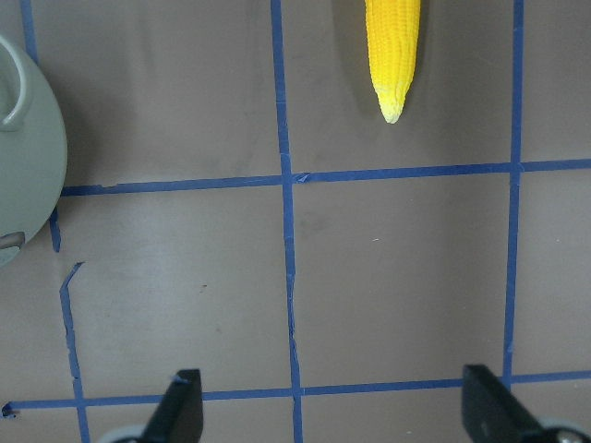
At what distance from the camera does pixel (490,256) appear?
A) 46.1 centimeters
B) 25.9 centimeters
A) 46.1 centimeters
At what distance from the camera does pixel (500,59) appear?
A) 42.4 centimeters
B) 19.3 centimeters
A) 42.4 centimeters
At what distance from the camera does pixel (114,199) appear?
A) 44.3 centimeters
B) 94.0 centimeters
A) 44.3 centimeters
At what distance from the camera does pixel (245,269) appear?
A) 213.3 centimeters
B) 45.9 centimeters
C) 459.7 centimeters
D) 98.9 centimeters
B) 45.9 centimeters
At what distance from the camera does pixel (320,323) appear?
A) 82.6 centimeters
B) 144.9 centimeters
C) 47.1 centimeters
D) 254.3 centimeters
C) 47.1 centimeters
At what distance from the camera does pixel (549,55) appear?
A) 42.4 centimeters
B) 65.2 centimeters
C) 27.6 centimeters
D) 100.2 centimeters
A) 42.4 centimeters
